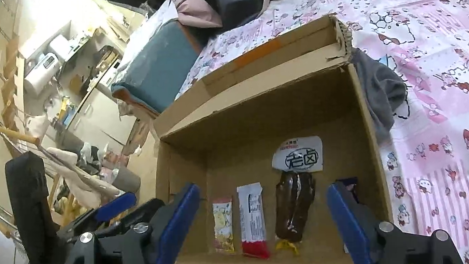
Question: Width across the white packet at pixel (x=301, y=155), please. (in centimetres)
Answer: The white packet at pixel (x=301, y=155): about 4.4 cm.

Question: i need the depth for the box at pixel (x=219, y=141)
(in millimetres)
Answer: 310 mm.

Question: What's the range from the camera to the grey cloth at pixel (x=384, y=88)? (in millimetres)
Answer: The camera is 252 mm from the grey cloth at pixel (x=384, y=88).

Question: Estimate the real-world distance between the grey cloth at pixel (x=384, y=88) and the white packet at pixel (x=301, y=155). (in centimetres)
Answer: It's about 14.9 cm.

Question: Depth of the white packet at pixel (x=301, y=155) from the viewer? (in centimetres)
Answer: 26.8 cm from the camera.

